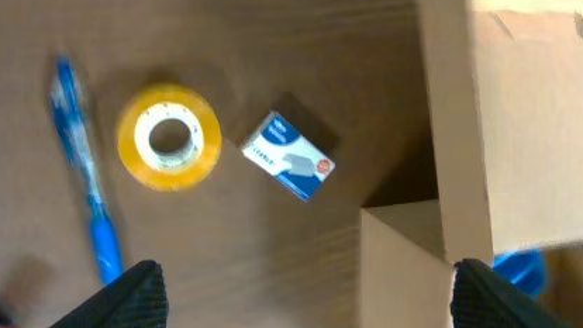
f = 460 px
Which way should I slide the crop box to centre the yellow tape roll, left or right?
Left.
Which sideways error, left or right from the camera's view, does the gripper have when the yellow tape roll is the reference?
Right.
